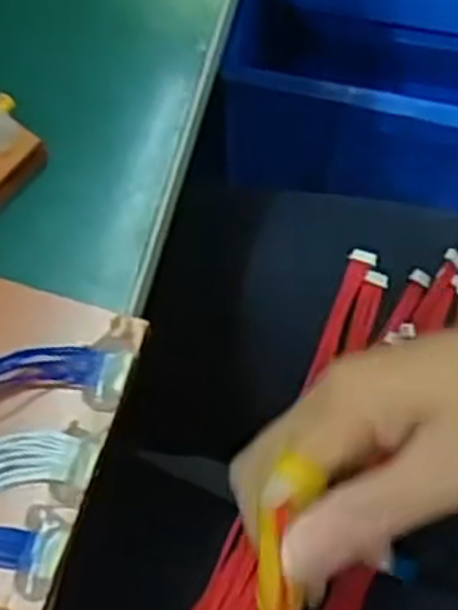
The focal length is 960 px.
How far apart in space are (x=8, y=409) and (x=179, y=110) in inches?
5.16

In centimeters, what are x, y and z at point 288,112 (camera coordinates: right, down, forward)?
(4.5, -14.6, 73.7)

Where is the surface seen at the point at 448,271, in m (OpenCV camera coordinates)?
(0.103, -0.016, 0.458)

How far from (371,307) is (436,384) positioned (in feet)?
0.452

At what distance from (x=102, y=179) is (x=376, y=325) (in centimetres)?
16.5

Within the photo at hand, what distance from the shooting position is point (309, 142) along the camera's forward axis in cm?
77.3

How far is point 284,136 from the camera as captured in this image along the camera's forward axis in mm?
769

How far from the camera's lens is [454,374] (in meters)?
0.329

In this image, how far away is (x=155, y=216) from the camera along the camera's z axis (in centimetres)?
35.2

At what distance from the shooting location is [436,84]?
0.800 m

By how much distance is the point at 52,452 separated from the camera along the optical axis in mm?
302

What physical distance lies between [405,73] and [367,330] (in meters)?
0.391

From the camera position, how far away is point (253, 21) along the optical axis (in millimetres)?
756

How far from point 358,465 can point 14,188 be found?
0.522ft

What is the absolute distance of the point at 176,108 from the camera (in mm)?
368

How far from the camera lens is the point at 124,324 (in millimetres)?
324

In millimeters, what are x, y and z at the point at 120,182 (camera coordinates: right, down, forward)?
(-41, -46, 360)

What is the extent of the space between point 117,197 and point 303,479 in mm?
123
